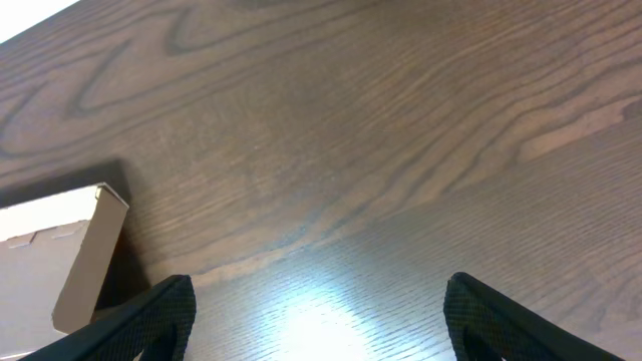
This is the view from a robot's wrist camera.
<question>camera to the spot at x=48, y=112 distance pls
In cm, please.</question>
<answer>36.8 cm</answer>
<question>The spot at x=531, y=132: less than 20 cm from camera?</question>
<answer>No</answer>
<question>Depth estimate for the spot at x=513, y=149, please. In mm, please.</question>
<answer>316 mm</answer>
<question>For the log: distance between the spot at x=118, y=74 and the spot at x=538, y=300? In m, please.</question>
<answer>0.498 m</answer>
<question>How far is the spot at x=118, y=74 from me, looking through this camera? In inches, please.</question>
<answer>14.1 in</answer>
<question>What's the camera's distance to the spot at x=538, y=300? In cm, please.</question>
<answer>31.8 cm</answer>
